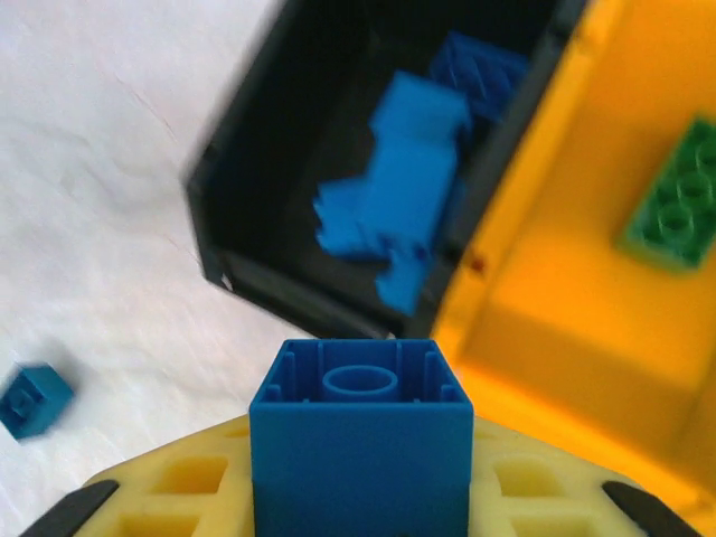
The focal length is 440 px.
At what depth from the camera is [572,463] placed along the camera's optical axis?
67mm

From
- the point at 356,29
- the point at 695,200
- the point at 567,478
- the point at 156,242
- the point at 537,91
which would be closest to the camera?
the point at 567,478

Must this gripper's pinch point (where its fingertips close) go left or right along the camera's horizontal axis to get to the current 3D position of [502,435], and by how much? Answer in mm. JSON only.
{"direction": "right", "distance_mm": 25}

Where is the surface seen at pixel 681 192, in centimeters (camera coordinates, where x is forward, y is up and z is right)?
(19.1, 3.4, 14.4)

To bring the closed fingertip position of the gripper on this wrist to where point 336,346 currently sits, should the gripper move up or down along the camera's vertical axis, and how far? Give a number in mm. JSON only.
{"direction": "up", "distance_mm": 21}

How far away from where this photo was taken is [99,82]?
1.013ft

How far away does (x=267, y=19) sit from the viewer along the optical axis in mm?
283

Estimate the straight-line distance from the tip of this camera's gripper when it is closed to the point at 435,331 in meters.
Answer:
0.072

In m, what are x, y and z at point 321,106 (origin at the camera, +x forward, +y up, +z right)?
(0.238, 0.089, -0.017)

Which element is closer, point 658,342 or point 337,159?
point 658,342

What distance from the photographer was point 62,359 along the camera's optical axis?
27.9cm

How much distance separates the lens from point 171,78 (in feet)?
0.964

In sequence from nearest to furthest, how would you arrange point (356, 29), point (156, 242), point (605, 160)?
point (605, 160), point (356, 29), point (156, 242)

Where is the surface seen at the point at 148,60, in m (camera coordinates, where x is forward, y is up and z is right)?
(0.301, 0.145, -0.141)

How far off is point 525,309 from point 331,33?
16.6 centimetres

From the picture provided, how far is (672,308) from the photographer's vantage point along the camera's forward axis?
199mm

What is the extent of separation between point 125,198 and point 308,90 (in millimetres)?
150

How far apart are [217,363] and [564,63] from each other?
0.222 metres

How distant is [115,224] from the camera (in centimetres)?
28.6

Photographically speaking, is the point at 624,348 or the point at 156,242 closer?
the point at 624,348

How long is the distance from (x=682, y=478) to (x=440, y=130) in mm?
170

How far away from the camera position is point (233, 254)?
8.25 inches

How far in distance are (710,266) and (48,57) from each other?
438mm

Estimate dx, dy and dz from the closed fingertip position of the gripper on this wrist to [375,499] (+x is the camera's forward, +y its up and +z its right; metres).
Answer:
(-0.033, 0.004, 0.002)

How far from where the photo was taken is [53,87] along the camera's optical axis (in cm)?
31.8

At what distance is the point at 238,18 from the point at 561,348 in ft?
0.919

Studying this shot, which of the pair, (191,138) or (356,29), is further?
(191,138)
